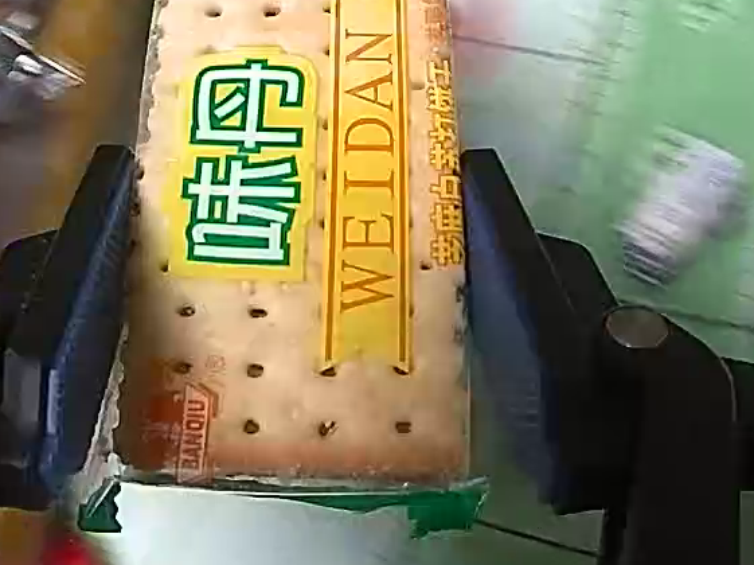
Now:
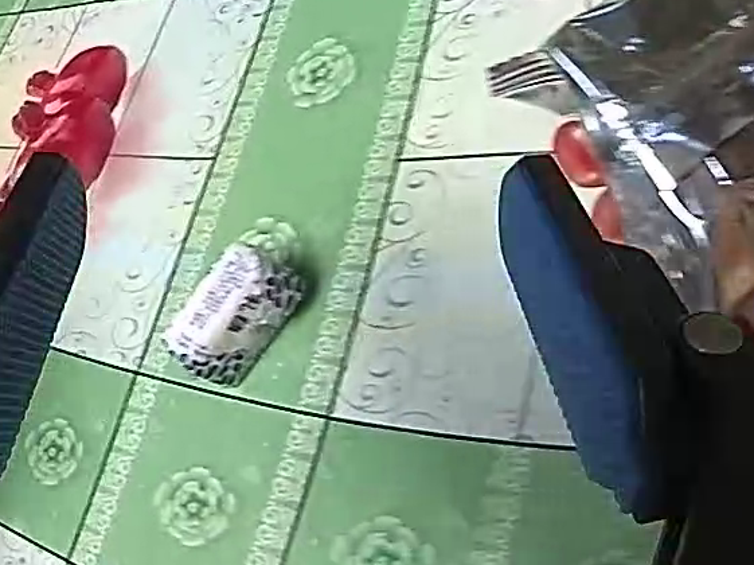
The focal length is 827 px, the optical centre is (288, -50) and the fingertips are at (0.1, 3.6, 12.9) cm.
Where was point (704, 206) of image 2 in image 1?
out of view
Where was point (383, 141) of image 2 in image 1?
out of view
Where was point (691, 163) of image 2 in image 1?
out of view
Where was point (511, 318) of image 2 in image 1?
out of view
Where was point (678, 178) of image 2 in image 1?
out of view
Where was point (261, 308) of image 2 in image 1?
[694, 215]
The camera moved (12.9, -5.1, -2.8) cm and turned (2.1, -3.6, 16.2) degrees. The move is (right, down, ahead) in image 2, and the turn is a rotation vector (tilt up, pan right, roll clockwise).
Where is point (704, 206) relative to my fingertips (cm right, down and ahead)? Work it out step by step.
Match in image 1: out of view, so can't triangulate
Estimated depth ≈ 12.6 cm
Right of the camera ≈ 7.3 cm
Down from the camera ≈ 4.5 cm
Offset = (right, down, depth) − fingertips = (7.3, 4.5, 12.6) − (0.1, 3.6, 12.9) = (7.2, 0.9, -0.3) cm
Between the fingers? no
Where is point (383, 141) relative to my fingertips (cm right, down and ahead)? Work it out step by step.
Match in image 1: out of view, so can't triangulate
Estimated depth ≈ 21.5 cm
Right of the camera = (x − centre x) × depth ÷ focal length = (383 − 288) × 21.5 ÷ 827 = 2.5 cm
Down from the camera = (y − centre y) × depth ÷ focal length = (141 − (-50)) × 21.5 ÷ 827 = 5.0 cm
Offset = (right, down, depth) − fingertips = (2.5, 5.0, 21.5) − (0.1, 3.6, 12.9) = (2.4, 1.4, 8.6) cm
Between the fingers? no
